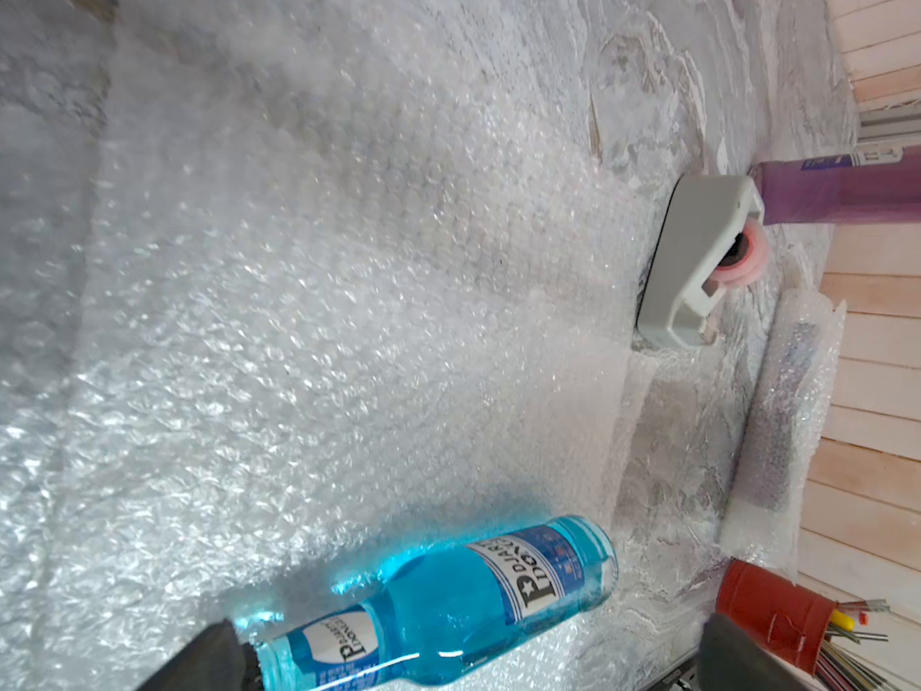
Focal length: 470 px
After mirroring the image horizontally, which of the two has the smaller x coordinate, the blue bottle at (475, 597) or the purple wine bottle at (907, 184)?
=> the purple wine bottle
Sweeping the blue bottle at (475, 597) closer to the purple wine bottle at (907, 184): fingers go on which side of the blue bottle at (475, 597), left or right, in the camera view?
=> left
Moving straight at a fixed speed, which of the blue bottle at (475, 597) or the purple wine bottle at (907, 184) would take the camera fewer seconds to touch?
=> the blue bottle
Imagine walking toward the camera from a point far beyond both objects along its line of sight. Which would you reach second, the blue bottle at (475, 597) or the purple wine bottle at (907, 184)?
=> the blue bottle
